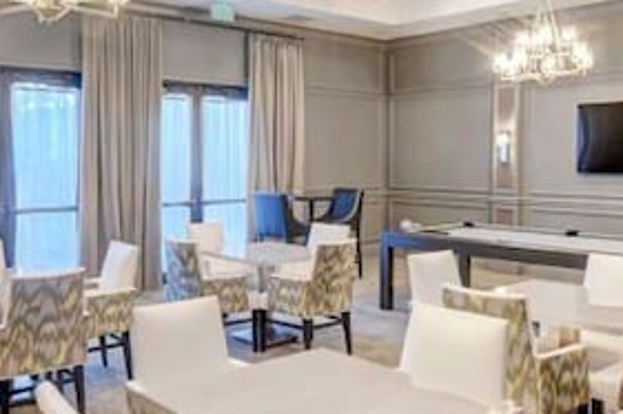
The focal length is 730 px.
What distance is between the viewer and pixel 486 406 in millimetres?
2504

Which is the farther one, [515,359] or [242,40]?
[242,40]

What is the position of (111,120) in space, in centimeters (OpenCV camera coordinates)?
(-210, -90, 738)

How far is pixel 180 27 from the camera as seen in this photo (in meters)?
8.11

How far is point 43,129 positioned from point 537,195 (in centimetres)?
576

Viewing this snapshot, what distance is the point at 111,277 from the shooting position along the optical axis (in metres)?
4.94

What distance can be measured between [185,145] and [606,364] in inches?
213

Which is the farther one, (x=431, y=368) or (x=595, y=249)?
(x=595, y=249)

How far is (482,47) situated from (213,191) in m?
3.89

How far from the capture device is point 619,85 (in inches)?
327

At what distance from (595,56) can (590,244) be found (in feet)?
10.2

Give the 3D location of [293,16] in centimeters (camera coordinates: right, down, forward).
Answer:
(-23, -224, 849)

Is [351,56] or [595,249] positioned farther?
[351,56]

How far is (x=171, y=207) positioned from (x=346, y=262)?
133 inches

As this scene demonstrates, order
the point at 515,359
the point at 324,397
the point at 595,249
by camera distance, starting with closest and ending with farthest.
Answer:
the point at 324,397 → the point at 515,359 → the point at 595,249

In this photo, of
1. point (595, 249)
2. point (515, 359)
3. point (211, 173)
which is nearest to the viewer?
point (515, 359)

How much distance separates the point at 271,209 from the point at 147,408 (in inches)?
231

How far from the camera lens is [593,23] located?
27.8 ft

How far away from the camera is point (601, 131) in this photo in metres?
8.36

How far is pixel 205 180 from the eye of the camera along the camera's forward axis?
8.57 m

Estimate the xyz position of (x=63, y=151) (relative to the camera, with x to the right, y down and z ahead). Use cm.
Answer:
(-257, -57, 725)

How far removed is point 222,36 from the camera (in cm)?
854

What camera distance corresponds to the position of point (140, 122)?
25.0ft
